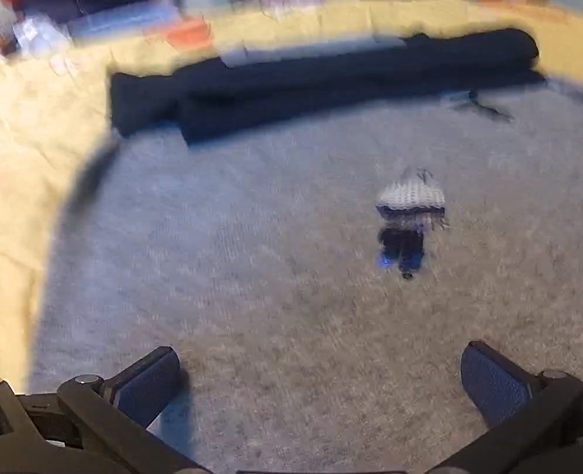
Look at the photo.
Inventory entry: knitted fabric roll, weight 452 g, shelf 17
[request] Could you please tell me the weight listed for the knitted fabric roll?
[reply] The listed weight of the knitted fabric roll is 452 g.
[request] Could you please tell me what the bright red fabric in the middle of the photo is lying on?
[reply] The fabric is grey, not red; it's on a yellowish surface.
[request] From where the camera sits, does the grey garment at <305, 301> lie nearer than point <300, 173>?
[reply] Yes.
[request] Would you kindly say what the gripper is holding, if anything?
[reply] The gripper doesn't appear to be holding anything, as its fingers are apart with nothing between them.
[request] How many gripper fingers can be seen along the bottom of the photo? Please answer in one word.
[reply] Two
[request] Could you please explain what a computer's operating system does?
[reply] An operating system manages a computer's hardware and lets other programs run on it.
